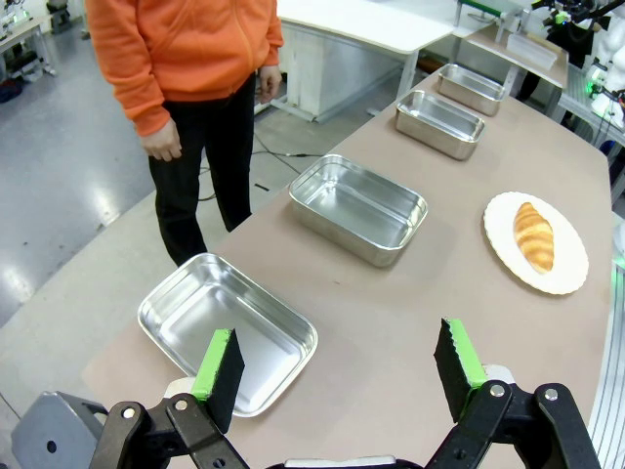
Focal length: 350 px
1. Could you figure out which of point column 564, row 230 and point column 438, row 431 is farther away? Tell me briefly.
Point column 564, row 230, it's more distant.
2. distance point column 181, row 375 and point column 564, row 230
[centimeters] Round it. Tell me briefly.
Roughly 68cm in a straight line.
3. Tell me the distance from the camera to point column 211, row 221. [centimeters] Round it. Tell me briefly.
It's roughly 162cm from the lens.
4. Could you estimate how far point column 326, row 122 is from the camera? [centimeters] Round it. Tell me briefly.
Point column 326, row 122 sits about 220cm away.
5. is the camera less than 20cm away from point column 246, row 287
Yes or no?
no
6. Is point column 437, row 185 located more distant from the camera compared to point column 181, row 375? Yes or no?
yes
7. What is the distance between point column 211, row 221 and point column 246, row 287, measured point to point? [centimeters] Round it. Tell me briefly.
It comes to 128cm.
